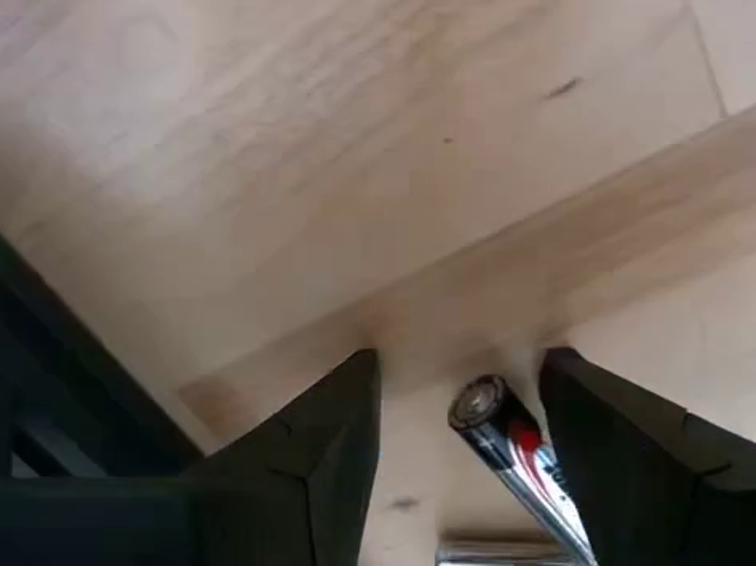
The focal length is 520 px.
Distance, please: fingertips to the battery located at [493, 421].
Answer:
0.7 inches
